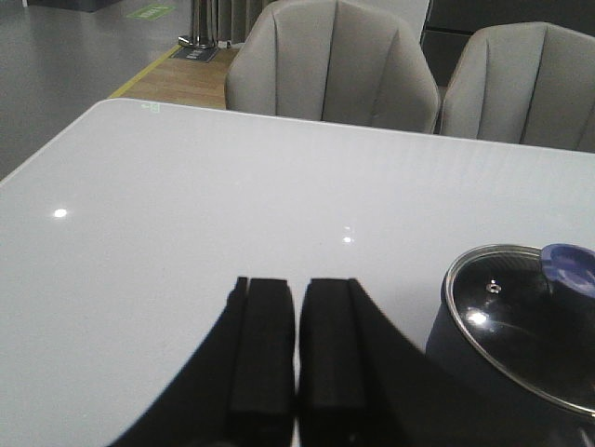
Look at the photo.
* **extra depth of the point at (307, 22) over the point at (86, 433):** 0.744 m
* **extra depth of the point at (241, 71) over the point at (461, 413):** 0.946 m
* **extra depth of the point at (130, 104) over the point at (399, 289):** 0.340 m
